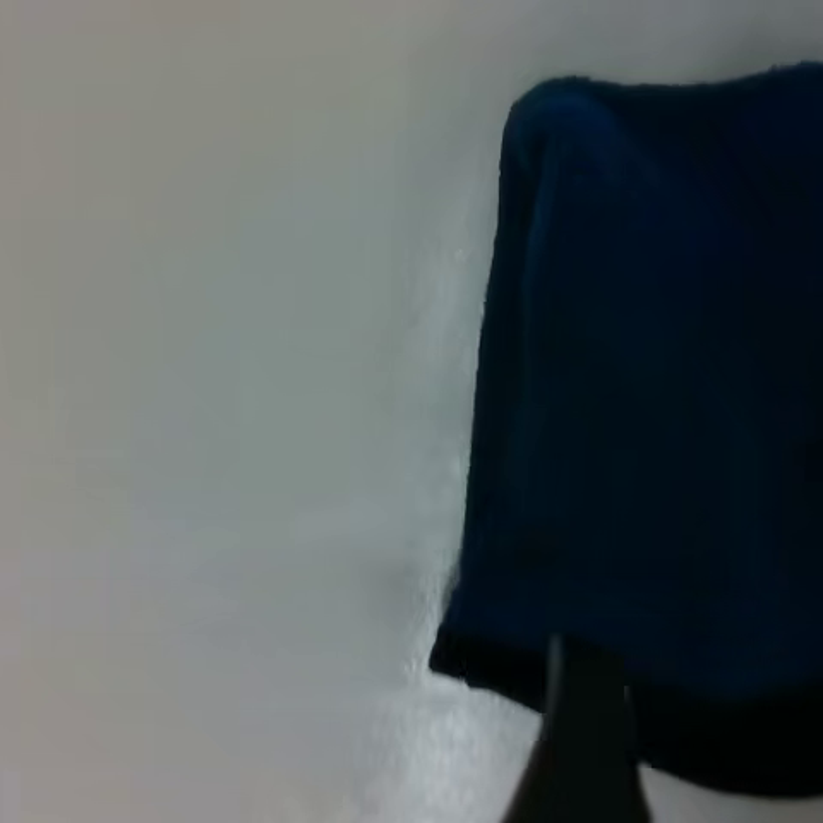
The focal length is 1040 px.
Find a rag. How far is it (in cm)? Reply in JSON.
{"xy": [734, 379], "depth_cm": 19.9}
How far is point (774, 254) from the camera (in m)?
0.20
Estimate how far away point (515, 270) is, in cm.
20.2
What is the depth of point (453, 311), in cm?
22.2
